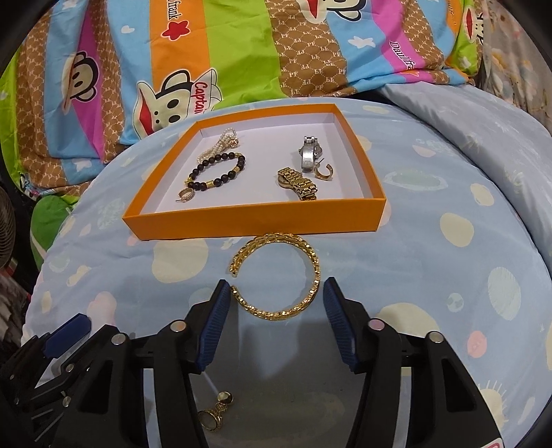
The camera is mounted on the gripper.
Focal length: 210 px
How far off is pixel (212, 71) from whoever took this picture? 34.2 cm
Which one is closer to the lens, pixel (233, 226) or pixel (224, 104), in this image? Pixel (233, 226)
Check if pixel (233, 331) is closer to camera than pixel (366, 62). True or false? True
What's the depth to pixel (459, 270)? 11.0 cm
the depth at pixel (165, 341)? 6.4 cm
